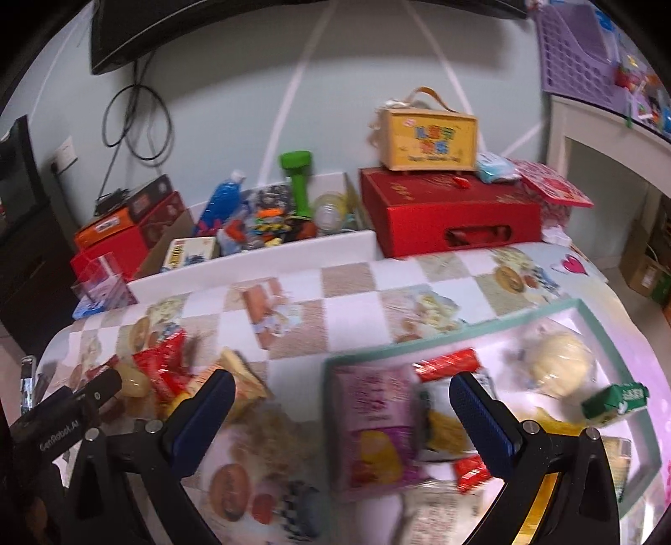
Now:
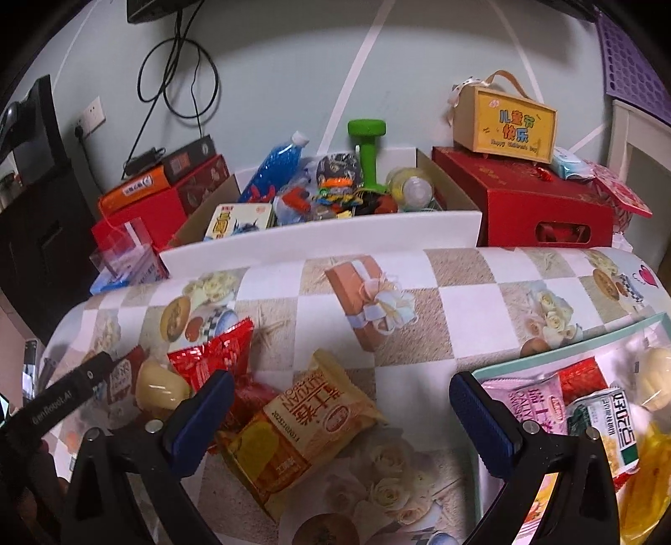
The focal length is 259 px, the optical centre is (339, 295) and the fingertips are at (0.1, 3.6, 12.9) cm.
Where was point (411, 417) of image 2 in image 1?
[290, 396]
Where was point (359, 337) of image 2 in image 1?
[258, 339]
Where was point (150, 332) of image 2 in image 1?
[122, 345]
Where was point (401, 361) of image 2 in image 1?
[287, 355]
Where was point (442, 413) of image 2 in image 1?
[315, 393]
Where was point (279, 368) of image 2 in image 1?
[206, 364]
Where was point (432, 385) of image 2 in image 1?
[309, 373]
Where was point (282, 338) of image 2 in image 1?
[208, 343]
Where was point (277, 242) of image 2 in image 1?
[214, 270]
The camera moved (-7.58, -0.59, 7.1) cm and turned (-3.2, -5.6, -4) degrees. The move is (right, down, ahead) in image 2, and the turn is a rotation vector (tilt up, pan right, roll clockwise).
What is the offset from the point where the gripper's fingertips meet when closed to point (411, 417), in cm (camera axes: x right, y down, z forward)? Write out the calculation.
Match in image 1: (290, 396)
Lens distortion: too large to triangulate
Estimated depth ≈ 15.3 cm
Right of the camera ≈ 4.7 cm
Down from the camera ≈ 8.0 cm
From the fingertips = (right, down, depth) - fingertips = (4.7, 8.0, 15.3) - (0.1, 3.6, 12.9) = (4.6, 4.4, 2.4) cm
If I closed now, would that point be between the fingertips? no
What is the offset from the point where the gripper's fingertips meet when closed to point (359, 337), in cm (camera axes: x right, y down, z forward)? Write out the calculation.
Match in image 1: (258, 339)
Lens distortion: small
With the camera's turn undone = (258, 339) rotated by (3.2, 5.6, 4) degrees = (283, 319)
Parallax in x = 283 - 359 = -76 px
Pixels from centre = 283 - 339 = -56 px
Depth = (focal length · move right - pixels from centre · move ahead) / parallax = (259 · (-7.58) - (-56) · 7.1) / (-76) = (-1963.22 - (-397.6)) / (-76) = -1565.62 / (-76) = 20.6 cm
Right of the camera = (x - centre x) · depth / focal length = (359 - 339) · 20.6 / 259 = 1.6 cm
Down from the camera = (y - centre y) · depth / focal length = (337 - 295) · 20.6 / 259 = 3.3 cm
From the fingertips = (right, down, depth) - fingertips = (1.6, 3.3, 20.6) - (0.1, 3.6, 12.9) = (1.5, -0.3, 7.7) cm
If I closed now, would that point be between the fingertips? no
